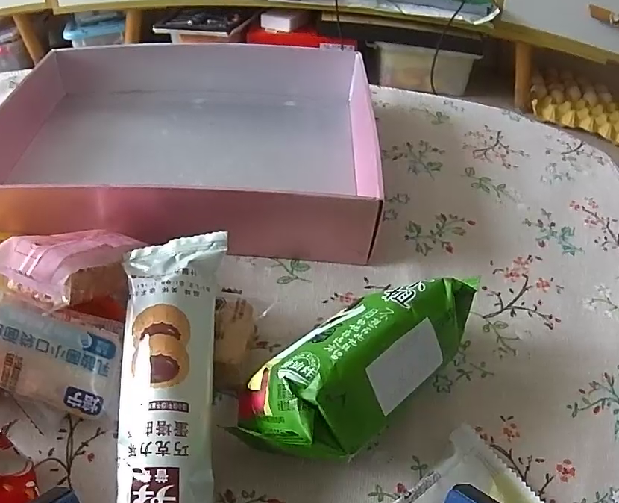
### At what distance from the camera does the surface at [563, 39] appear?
The camera is 39.5 inches from the surface at [563, 39].

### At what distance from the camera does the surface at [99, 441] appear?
The camera is 8.5 inches from the surface at [99, 441].

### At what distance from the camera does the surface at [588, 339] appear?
The camera is 10.9 inches from the surface at [588, 339].

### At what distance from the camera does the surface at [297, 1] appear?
The camera is 40.6 inches from the surface at [297, 1].

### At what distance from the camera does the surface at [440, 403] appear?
The camera is 9.5 inches from the surface at [440, 403].

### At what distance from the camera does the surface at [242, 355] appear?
The camera is 9.2 inches from the surface at [242, 355].

